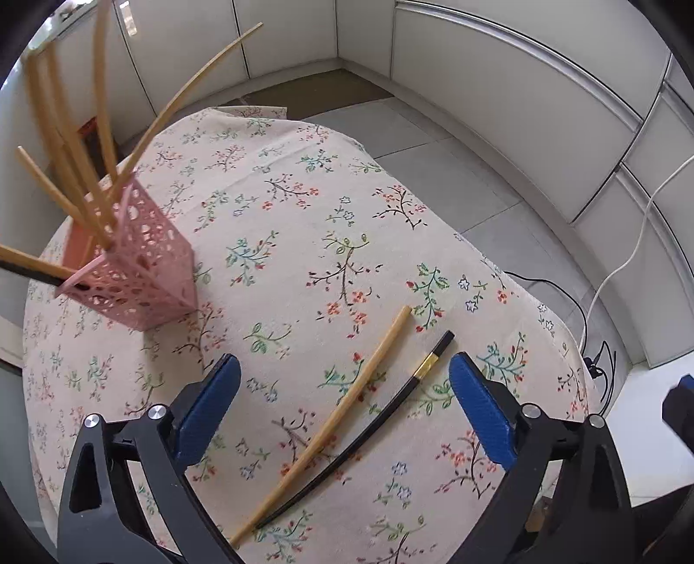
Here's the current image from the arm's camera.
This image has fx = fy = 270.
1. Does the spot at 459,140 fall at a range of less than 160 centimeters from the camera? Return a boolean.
True
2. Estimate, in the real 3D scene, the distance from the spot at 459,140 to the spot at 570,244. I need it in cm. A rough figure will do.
45 centimeters
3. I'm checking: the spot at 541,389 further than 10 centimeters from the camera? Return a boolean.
True
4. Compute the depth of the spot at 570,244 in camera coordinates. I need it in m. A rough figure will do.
0.49 meters
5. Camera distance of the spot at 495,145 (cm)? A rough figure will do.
54 centimeters
